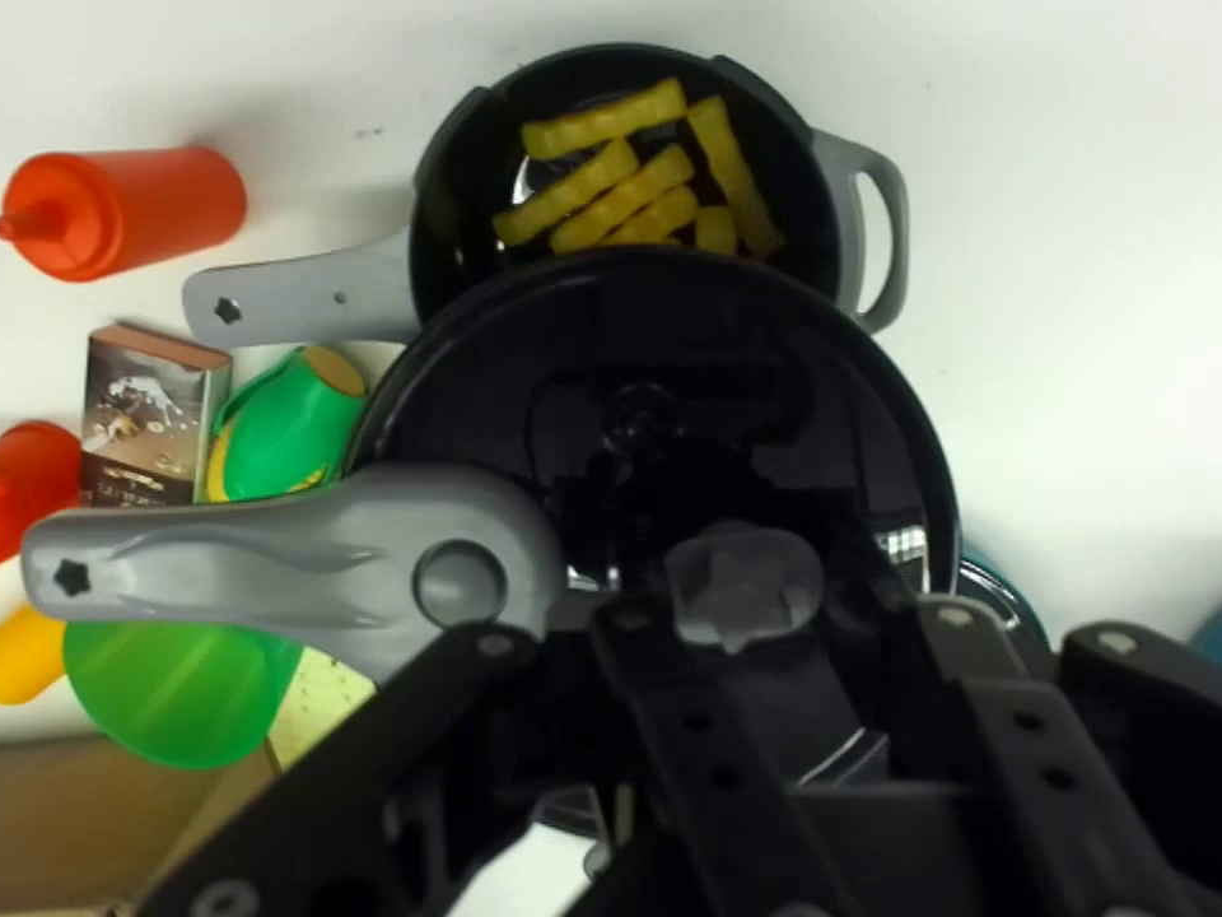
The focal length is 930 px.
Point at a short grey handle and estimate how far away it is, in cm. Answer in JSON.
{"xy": [845, 161], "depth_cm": 23.4}
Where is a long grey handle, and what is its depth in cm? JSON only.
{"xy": [354, 564], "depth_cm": 17.5}
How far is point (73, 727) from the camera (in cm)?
43.7
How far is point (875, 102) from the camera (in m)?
0.298
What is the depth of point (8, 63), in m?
0.331
